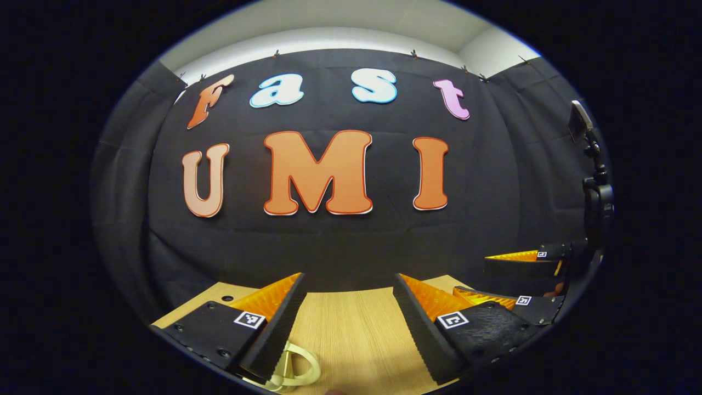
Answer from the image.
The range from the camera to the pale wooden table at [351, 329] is 47.7 cm.
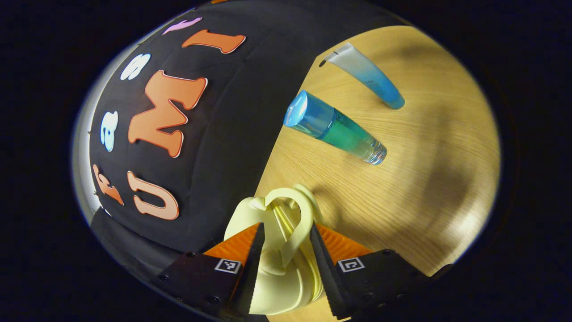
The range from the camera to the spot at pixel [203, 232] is 66.4 cm.
